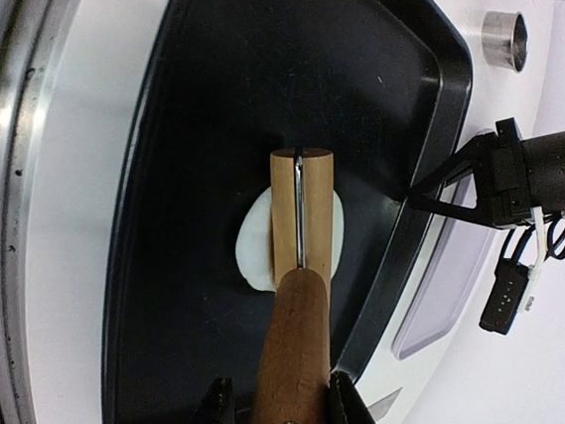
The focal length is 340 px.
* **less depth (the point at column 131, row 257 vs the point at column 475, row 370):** The point at column 131, row 257
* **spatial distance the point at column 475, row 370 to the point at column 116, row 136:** 29.7 in
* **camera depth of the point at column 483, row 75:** 12.3 in
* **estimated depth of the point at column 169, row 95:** 5.2 in
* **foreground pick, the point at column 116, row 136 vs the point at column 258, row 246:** The point at column 116, row 136
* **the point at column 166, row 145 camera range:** 5.5 in
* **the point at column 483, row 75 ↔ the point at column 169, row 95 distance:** 13.3 in
